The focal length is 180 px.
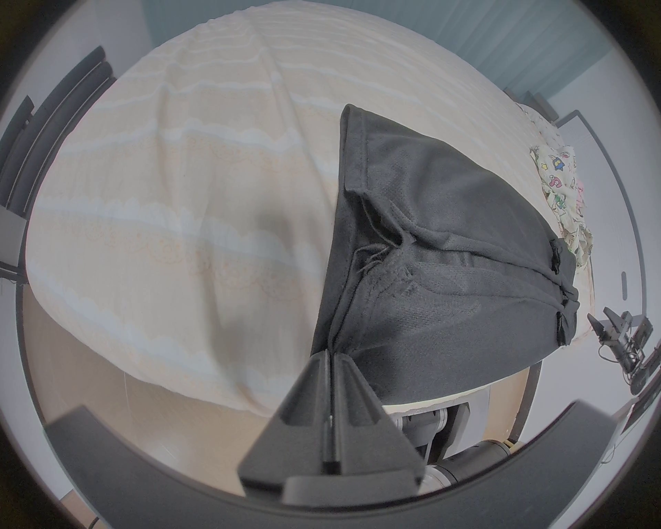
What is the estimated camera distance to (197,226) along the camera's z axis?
0.089 metres

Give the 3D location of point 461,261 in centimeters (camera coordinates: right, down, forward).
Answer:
(10.3, -0.2, 11.9)

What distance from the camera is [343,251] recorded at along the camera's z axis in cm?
10.3

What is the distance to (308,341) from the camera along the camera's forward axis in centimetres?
9.6

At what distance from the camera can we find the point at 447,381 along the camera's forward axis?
0.380 feet

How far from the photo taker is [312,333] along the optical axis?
98 millimetres

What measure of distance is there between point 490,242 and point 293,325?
0.184 metres

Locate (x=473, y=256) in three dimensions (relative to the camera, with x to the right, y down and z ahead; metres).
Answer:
(0.122, -0.007, 0.125)

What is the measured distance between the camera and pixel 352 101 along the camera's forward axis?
139 mm

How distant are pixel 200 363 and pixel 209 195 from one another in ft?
0.330

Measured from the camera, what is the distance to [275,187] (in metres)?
0.105

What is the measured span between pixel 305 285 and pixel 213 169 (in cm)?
9.7

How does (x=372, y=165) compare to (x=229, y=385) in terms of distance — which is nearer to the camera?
(x=229, y=385)

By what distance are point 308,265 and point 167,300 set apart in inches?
3.40

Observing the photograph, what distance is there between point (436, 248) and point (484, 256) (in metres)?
0.063

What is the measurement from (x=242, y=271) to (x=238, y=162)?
7.3 centimetres

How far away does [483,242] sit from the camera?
12.5cm

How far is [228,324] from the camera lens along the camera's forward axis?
8.8 cm

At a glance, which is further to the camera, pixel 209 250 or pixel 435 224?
pixel 435 224

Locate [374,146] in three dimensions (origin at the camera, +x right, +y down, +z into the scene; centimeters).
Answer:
(3.3, -8.7, 11.5)
